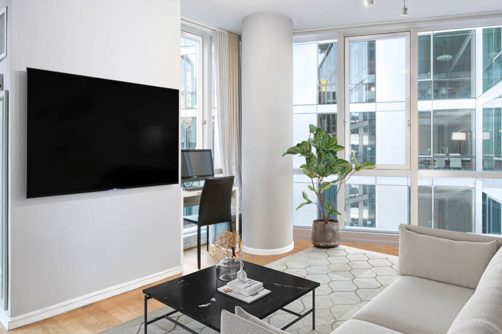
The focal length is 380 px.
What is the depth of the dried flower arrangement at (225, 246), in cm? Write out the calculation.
Edges: (208, 250), (242, 249)
Real size ≈ 21.7 cm
Size in the image = √((242 - 208)² + (250 - 249)²) = 34 px
Distance = focal length × real size / size in the image = 380 × 21.7 / 34 = 242.5 cm
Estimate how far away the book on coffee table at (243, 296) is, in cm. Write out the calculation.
Edges: (217, 288), (270, 292)
Real size ≈ 30.6 cm
Size in the image = √((270 - 217)² + (292 - 288)²) = 53 px
Distance = focal length × real size / size in the image = 380 × 30.6 / 53 = 219.4 cm
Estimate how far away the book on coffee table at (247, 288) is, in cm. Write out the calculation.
Edges: (227, 286), (263, 286)
Real size ≈ 21.6 cm
Size in the image = 263 - 227 = 36 px
Distance = focal length × real size / size in the image = 380 × 21.6 / 36 = 228.0 cm
